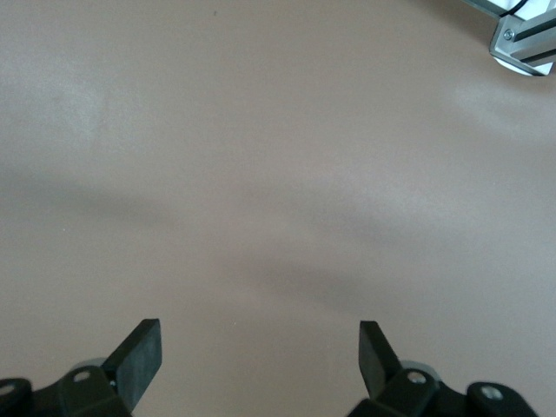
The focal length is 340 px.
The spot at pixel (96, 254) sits 34.4 cm from the camera.
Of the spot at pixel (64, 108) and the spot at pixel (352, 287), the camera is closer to the spot at pixel (64, 108).
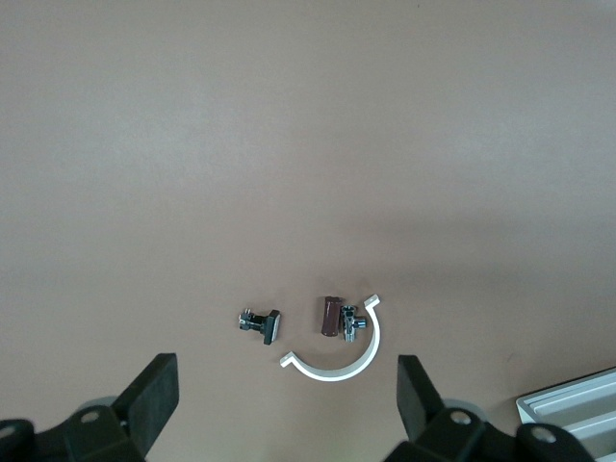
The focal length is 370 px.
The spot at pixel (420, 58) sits 57.1 cm from the camera.
